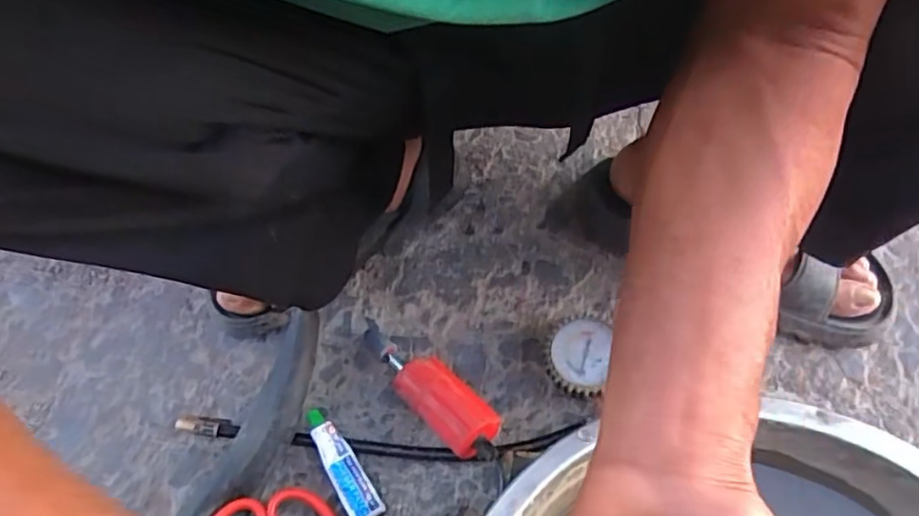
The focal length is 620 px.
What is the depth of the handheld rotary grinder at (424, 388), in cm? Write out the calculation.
Opposite edges: (366, 319), (491, 444)
Actual size ≈ 15.0 cm
Size in pixels = √((491 - 366)² + (444 - 319)²) = 177 px
Depth = focal length · actual size / size in pixels = 620 · 15.0 / 177 = 52.5 cm
